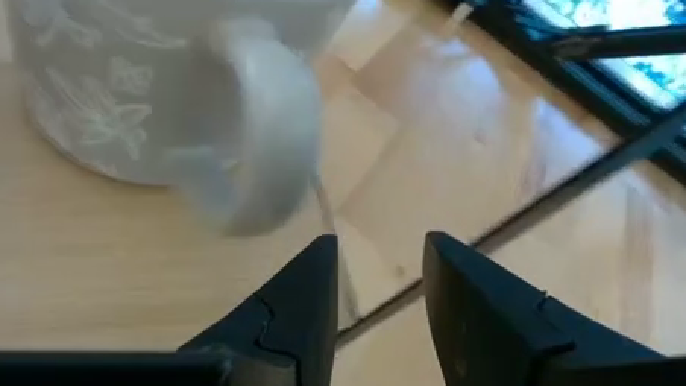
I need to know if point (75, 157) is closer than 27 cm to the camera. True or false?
True
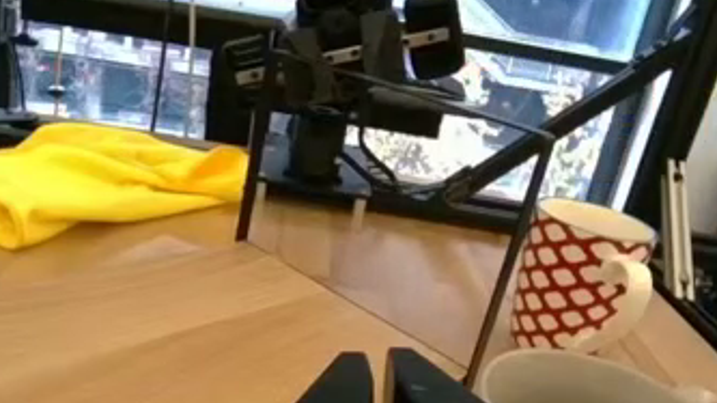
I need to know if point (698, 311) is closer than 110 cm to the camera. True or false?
True
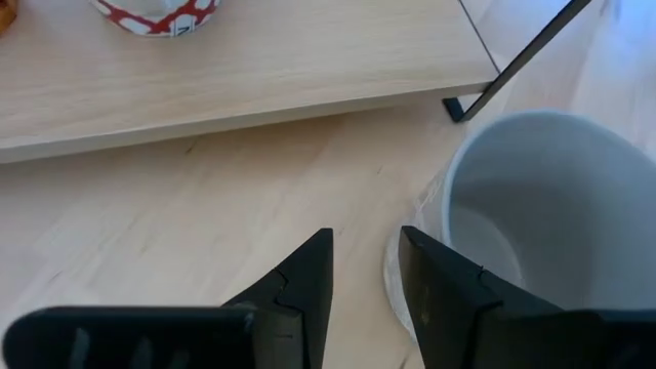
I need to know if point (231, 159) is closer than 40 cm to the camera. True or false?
True
